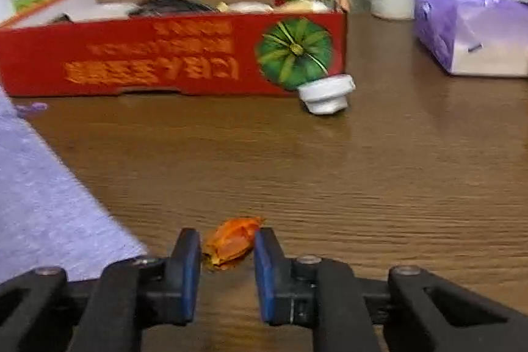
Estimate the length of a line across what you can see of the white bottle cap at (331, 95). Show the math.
Real size ≈ 3.8 cm
Edge pixels: (303, 104), (354, 88)
Apparent size = √((354 − 303)² + (104 − 88)²) = 53 px
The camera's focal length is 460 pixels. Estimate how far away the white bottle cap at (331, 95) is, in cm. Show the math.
Depth = focal length × real size ÷ apparent size = 460 × 3.8 ÷ 53 = 33.0 cm
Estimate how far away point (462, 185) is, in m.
0.237
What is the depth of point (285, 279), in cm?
9.9
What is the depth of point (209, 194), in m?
0.254
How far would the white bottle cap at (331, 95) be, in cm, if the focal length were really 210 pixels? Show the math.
Depth = focal length × real size ÷ apparent size = 210 × 3.8 ÷ 53 = 15.1 cm
